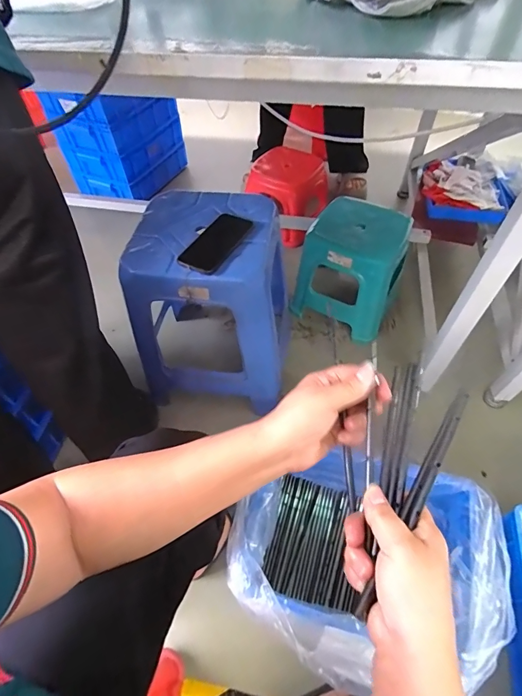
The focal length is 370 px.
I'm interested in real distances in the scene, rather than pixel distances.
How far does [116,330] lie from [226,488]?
3.004 ft

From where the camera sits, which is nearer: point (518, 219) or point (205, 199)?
point (518, 219)

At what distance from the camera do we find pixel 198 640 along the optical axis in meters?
0.71

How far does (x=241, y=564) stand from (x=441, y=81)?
0.72 meters

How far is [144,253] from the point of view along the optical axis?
0.70 metres

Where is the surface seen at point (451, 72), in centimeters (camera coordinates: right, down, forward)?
(17.8, -25.6, 34.5)

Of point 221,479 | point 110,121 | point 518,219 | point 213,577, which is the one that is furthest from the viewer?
point 110,121

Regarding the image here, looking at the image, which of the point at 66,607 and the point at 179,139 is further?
the point at 179,139

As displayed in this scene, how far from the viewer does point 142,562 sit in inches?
14.38

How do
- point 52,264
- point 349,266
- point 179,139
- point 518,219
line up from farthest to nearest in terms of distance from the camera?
point 179,139 > point 349,266 > point 518,219 > point 52,264

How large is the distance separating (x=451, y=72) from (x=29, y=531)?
1.745 feet

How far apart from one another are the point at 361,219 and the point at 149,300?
0.62 metres

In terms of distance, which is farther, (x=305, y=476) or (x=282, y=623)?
(x=305, y=476)

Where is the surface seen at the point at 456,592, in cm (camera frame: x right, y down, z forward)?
(33.0, 41.2, 62.5)

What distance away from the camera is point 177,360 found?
1.13m

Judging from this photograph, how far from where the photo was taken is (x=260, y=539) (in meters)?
0.72

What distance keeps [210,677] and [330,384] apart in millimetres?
681

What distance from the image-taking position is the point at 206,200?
794mm

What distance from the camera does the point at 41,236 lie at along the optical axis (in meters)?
0.36

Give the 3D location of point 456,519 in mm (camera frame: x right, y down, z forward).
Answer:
(393, 344, 743)

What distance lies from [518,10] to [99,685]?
42.17 inches

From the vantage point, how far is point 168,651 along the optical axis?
2.123ft

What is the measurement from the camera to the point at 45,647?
0.33 m
